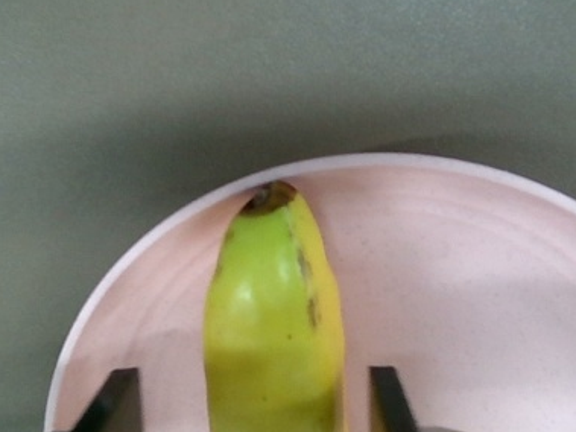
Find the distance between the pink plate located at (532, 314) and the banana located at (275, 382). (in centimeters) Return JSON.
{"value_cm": 7.7}
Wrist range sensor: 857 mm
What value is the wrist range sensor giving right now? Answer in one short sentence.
The wrist range sensor reads 857 mm.
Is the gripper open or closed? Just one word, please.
Open
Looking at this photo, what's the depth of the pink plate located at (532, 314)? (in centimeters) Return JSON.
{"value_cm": 16.9}
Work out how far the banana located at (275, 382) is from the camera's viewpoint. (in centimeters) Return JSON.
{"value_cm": 14.6}
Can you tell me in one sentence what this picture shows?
A greenish-yellow banana lies on a pale pink plate on a grey-green surface, with dark gripper fingers visible at the bottom edge.
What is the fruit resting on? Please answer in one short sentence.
The banana is on the pink plate.
